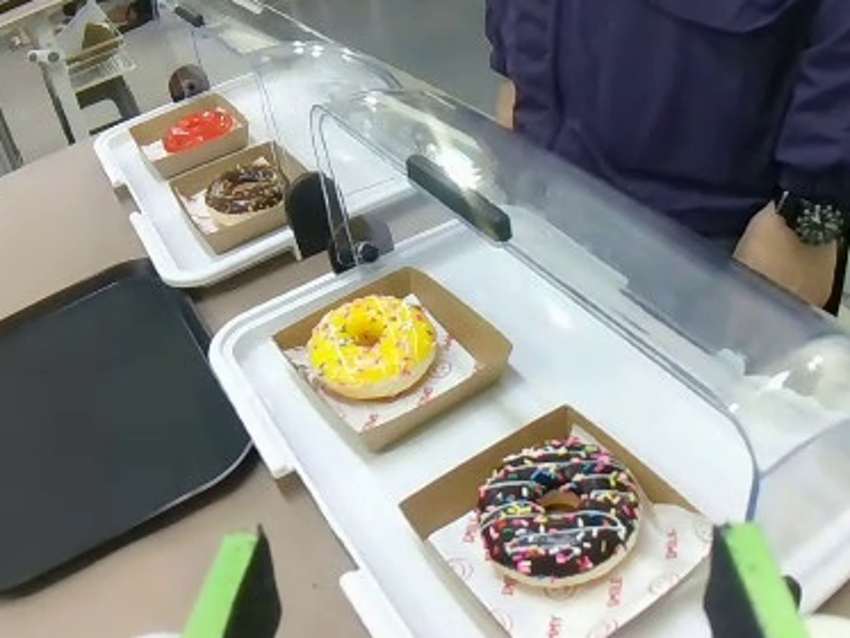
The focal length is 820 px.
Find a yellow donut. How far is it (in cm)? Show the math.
Location: (374, 347)
Endpoints: (308, 348), (436, 348)
Span in the image = 436 - 308 = 128 px
Real span ≈ 9.4 cm
Distance from the camera = focal length * real span / span in the image = 820 * 9.4 / 128 = 60.2 cm
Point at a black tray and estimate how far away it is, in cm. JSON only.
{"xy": [85, 415], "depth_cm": 62.4}
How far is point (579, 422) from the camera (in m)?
0.504
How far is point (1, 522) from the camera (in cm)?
53.9
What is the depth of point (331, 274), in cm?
68.3
